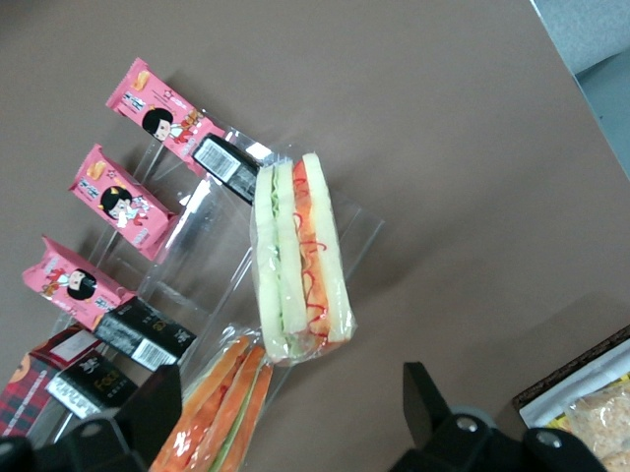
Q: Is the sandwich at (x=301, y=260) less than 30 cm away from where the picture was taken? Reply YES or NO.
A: YES
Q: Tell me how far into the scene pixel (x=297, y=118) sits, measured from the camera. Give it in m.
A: The camera is 0.432 m from pixel (x=297, y=118).
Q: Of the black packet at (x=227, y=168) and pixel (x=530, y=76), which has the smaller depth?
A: The black packet at (x=227, y=168), by the look of it.
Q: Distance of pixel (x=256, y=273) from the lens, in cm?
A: Pixel (x=256, y=273) sits about 23.3 cm away.
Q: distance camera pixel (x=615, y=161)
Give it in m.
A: Its depth is about 0.434 m.
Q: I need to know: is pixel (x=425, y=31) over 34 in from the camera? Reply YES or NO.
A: NO
